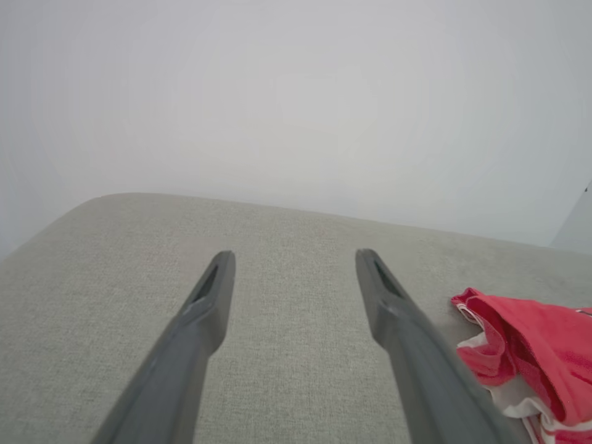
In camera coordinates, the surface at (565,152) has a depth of 0.667 m.
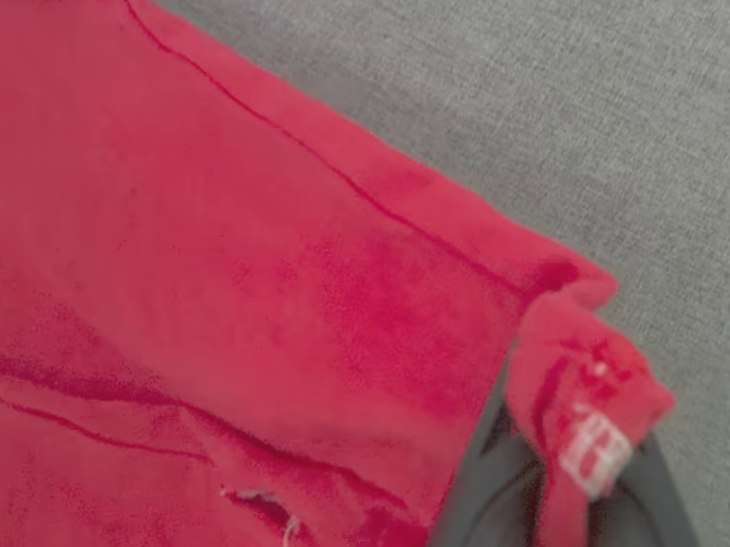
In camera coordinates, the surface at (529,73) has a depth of 0.212 m.
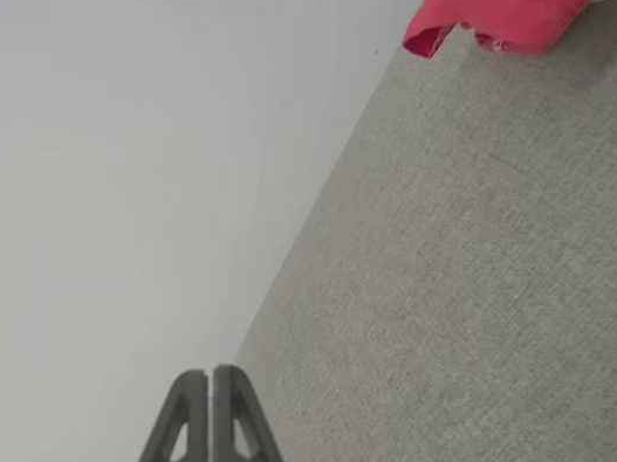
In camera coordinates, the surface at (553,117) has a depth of 0.236 m.
